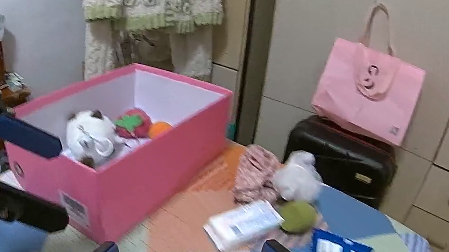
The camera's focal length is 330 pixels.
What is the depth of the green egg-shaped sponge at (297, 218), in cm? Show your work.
Real size ≈ 4.2 cm
Endpoints: (295, 200), (300, 233)
Apparent size = sqrt((300 - 295)^2 + (233 - 200)^2) = 33 px
Distance = focal length * real size / apparent size = 330 * 4.2 / 33 = 42.0 cm
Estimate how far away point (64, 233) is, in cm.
37.2
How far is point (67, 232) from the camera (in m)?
0.37
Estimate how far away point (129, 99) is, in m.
0.60
